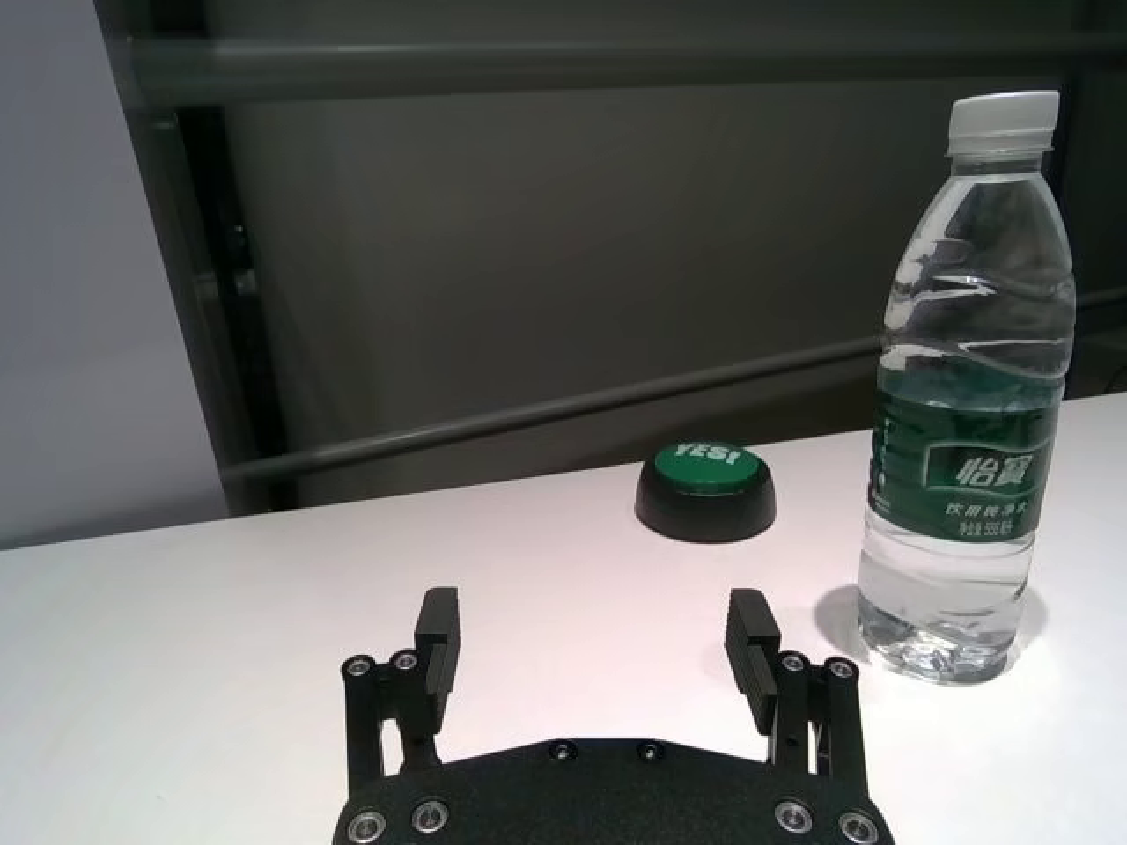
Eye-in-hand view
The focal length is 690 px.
Length of the bottle?
22 centimeters

